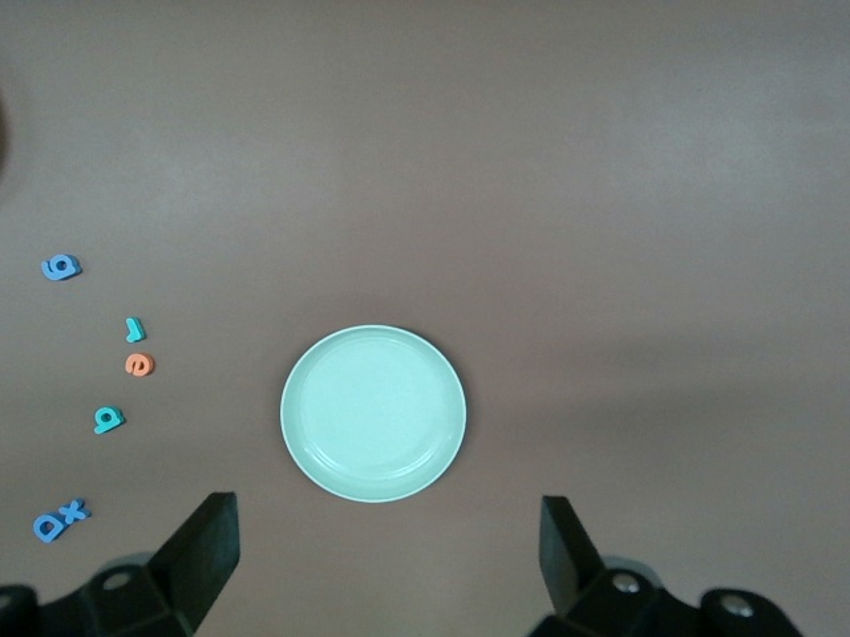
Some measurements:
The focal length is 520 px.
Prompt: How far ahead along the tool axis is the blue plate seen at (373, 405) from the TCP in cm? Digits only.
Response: 39.9

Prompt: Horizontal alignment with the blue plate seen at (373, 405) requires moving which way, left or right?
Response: left

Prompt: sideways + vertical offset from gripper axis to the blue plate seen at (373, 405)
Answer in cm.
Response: left 4.6; down 8.1

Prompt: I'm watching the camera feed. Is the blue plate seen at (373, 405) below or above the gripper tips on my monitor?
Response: above

